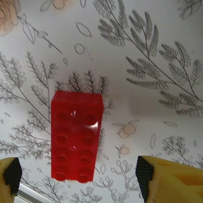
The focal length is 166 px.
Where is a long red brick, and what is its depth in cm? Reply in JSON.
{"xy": [76, 135], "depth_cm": 10.7}
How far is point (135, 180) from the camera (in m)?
0.146
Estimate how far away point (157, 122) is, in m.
0.121
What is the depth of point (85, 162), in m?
0.116
